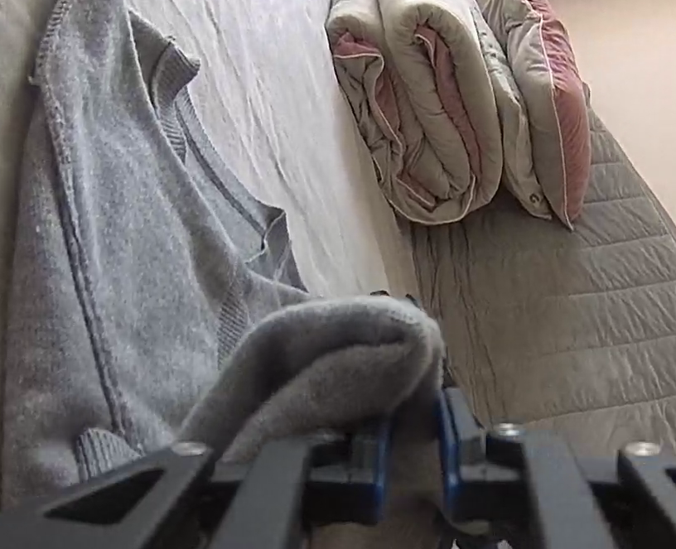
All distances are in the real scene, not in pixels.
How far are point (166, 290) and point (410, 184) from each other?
3.332ft

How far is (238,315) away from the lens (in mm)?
312

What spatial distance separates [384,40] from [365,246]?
0.427m

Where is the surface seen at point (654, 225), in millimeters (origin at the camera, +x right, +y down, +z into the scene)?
(742, -114, 1328)

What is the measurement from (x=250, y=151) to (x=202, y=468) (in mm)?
391

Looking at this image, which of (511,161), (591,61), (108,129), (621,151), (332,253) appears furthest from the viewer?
(591,61)

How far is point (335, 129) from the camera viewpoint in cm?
86.1

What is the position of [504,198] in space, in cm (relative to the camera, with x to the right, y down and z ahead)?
(38.7, -17.9, 141.2)

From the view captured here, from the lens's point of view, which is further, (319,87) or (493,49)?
(493,49)

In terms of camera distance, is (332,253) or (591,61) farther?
(591,61)

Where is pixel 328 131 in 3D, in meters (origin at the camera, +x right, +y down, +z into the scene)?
(-0.014, -0.186, 0.796)

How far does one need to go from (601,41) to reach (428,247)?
117.9 cm

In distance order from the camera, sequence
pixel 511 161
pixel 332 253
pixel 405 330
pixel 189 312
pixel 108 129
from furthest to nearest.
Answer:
pixel 511 161 > pixel 332 253 > pixel 189 312 > pixel 108 129 > pixel 405 330

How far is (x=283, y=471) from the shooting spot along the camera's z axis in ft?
0.291

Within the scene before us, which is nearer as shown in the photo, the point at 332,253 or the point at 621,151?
the point at 332,253

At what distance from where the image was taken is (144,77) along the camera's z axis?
28.8cm

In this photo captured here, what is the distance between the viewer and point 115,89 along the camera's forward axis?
0.241m

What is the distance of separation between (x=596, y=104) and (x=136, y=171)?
176.5 cm

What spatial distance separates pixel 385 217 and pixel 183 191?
0.830 metres

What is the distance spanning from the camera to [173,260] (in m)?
0.266

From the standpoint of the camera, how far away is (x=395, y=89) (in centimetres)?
110.3

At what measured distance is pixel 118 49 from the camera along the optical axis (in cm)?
24.2

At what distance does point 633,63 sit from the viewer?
70.31 inches
